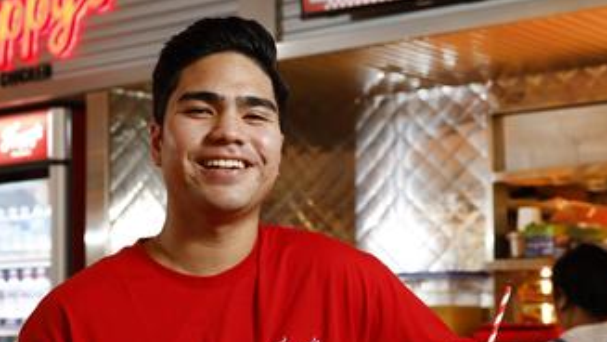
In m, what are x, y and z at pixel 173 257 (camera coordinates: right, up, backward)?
(-0.19, -0.13, -1.97)

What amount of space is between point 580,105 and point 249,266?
4055mm

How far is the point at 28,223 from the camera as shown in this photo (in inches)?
258

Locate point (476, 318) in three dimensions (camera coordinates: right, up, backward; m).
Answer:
(0.77, -0.66, -5.98)

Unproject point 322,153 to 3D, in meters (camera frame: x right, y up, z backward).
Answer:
(0.09, 0.09, -6.67)

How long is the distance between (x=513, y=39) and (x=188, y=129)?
11.1 feet

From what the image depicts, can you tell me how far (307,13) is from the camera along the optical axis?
5.22 meters

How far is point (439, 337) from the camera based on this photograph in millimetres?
2032

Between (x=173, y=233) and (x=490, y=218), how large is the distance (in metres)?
4.12

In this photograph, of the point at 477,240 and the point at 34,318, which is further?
the point at 477,240

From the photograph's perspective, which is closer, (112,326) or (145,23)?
(112,326)

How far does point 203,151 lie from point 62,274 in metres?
4.53

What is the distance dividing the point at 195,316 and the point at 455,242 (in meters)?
4.32

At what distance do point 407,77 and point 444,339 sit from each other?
399 cm

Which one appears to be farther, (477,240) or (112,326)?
(477,240)

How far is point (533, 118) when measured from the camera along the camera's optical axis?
235 inches

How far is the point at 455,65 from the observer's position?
223 inches

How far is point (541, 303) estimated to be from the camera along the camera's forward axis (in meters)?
5.88

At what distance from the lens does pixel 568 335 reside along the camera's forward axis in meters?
3.69

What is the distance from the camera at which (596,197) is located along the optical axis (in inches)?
242

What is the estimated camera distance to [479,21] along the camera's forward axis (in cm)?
481
